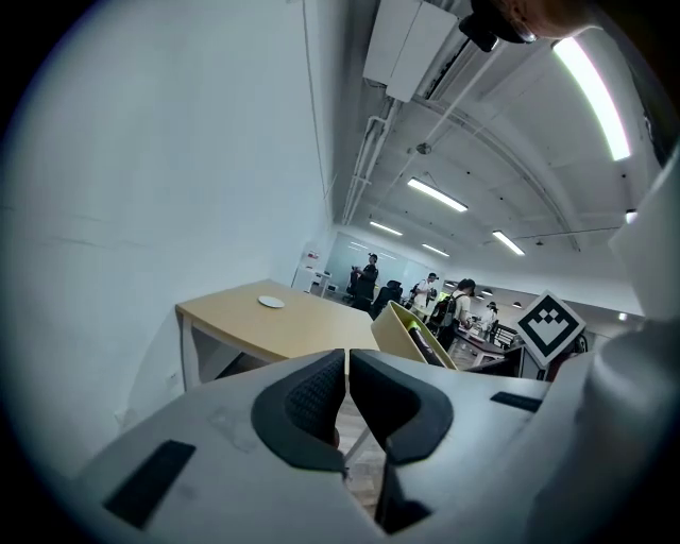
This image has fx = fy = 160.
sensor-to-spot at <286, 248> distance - 1.65 metres
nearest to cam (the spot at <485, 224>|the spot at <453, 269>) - the spot at <485, 224>
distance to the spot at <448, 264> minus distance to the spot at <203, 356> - 4.31 metres
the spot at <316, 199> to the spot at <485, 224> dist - 4.49 metres
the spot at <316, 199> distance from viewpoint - 2.10 metres
